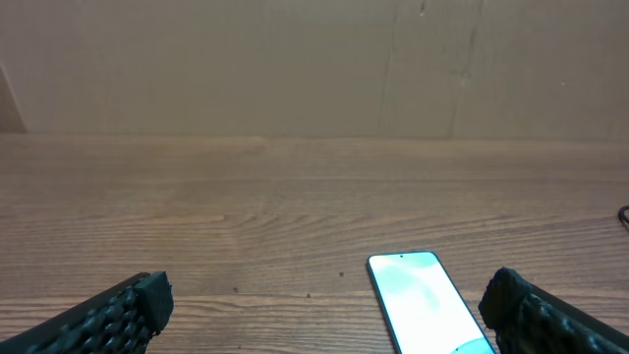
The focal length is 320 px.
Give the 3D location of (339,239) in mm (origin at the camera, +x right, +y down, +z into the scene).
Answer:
(28, 71, 367)

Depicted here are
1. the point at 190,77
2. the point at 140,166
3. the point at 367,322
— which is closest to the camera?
the point at 367,322

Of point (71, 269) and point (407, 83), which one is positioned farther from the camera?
point (407, 83)

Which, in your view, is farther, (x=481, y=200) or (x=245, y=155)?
(x=245, y=155)

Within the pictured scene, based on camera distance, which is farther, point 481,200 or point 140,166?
point 140,166

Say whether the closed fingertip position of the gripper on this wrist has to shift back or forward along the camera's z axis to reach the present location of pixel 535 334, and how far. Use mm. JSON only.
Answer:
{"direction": "back", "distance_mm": 18}

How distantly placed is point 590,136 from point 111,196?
2.838 ft

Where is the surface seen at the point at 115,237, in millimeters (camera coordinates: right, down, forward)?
(-225, 67, 356)

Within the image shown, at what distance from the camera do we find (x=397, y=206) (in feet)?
1.40

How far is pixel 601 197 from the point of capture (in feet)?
1.51

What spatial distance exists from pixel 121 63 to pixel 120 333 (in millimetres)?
588

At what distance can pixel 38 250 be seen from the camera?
33.4 centimetres

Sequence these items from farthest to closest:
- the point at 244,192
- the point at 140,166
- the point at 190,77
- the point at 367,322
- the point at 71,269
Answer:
the point at 190,77, the point at 140,166, the point at 244,192, the point at 71,269, the point at 367,322

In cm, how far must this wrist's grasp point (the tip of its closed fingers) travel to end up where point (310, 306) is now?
21.0

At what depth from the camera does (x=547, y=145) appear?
0.62 m

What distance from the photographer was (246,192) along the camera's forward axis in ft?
1.46

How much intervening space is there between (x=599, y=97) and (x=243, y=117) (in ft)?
2.22

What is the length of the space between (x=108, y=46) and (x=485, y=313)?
0.63 m

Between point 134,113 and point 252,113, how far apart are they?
21.3cm

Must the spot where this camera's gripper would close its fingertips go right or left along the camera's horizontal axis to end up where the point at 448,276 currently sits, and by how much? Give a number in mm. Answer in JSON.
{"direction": "right", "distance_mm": 131}

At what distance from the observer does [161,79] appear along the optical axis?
1.803 ft

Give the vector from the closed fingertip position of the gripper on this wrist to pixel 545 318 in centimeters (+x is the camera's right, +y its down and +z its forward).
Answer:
(5.4, -0.1, -2.2)

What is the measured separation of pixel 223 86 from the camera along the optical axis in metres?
0.56

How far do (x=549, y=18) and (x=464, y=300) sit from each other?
525 millimetres

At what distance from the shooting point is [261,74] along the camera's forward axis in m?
0.56

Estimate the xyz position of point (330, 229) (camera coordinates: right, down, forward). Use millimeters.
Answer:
(18, 61, 380)

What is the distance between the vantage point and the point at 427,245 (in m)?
0.36
